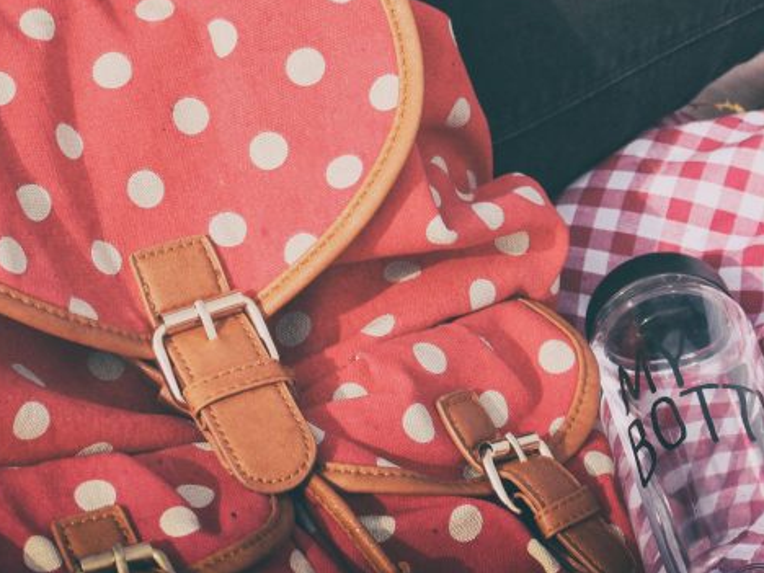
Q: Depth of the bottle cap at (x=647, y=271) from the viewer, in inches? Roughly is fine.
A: 29 inches
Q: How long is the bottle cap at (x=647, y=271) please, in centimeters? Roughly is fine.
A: 6 centimeters
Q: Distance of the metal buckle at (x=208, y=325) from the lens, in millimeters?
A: 644 millimeters
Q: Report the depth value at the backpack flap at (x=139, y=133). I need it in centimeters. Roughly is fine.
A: 67 centimeters
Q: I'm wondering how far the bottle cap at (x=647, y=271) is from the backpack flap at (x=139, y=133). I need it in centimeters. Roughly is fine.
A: 24 centimeters
